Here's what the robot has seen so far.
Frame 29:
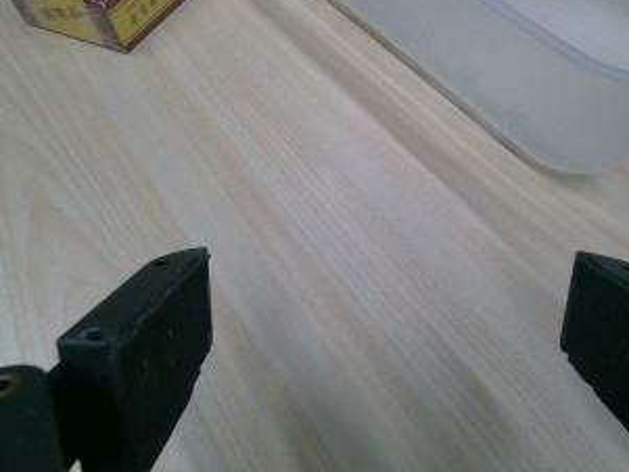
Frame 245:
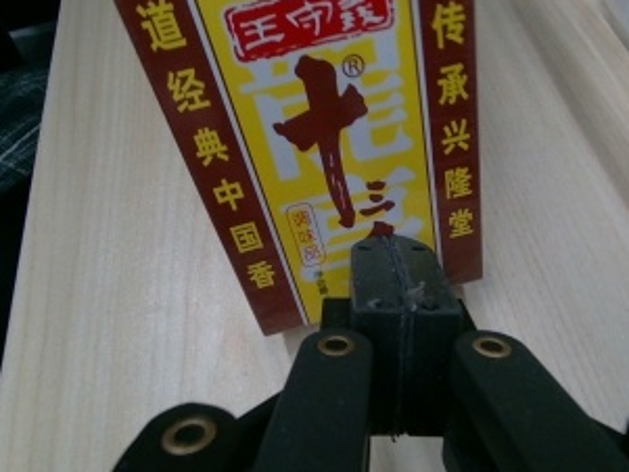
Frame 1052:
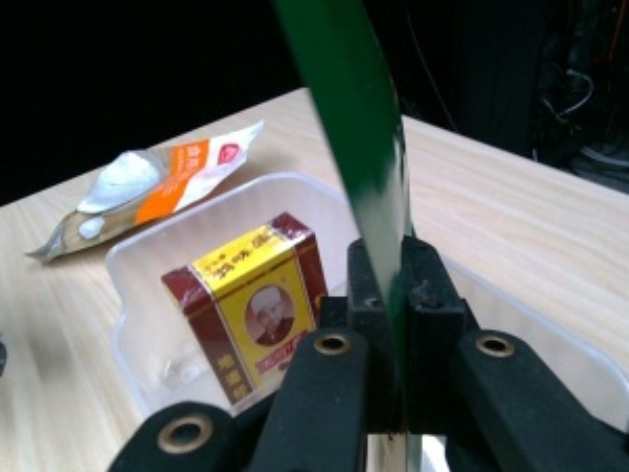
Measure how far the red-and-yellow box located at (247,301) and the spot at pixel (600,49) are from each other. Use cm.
169.0 cm
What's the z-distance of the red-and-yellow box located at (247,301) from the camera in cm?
17.5 cm
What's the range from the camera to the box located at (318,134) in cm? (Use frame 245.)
9.4 cm
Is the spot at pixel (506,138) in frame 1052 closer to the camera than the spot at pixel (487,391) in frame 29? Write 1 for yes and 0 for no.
0
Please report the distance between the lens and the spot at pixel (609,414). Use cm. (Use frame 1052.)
15.8 cm
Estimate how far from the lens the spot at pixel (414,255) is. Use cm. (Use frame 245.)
8.5 cm
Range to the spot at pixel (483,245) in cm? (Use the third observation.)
34.9 cm
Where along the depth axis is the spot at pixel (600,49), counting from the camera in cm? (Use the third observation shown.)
141.6 cm
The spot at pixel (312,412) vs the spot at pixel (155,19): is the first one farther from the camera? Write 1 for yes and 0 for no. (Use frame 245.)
0
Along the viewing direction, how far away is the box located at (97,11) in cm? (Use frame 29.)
19.1 cm
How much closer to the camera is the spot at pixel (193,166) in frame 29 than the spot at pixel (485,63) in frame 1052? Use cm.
113.0 cm
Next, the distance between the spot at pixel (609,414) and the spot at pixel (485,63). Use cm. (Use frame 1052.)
133.7 cm
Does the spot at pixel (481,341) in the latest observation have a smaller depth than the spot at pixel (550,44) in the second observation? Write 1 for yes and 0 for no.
1
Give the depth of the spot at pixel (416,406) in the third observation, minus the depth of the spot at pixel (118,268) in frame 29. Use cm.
-7.4 cm
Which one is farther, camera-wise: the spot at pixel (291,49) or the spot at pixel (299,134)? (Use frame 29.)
The spot at pixel (291,49)
